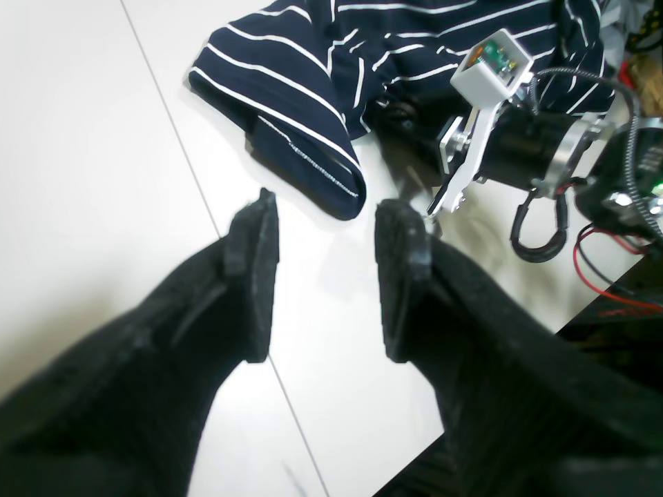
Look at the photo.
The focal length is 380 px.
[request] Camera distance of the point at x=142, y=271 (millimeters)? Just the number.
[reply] 230
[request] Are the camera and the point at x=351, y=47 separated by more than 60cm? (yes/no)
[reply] no
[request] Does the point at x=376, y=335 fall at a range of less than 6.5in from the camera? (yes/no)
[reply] no
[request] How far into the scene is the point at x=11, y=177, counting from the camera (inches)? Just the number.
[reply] 8.4
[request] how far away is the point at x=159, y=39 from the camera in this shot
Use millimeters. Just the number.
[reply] 272
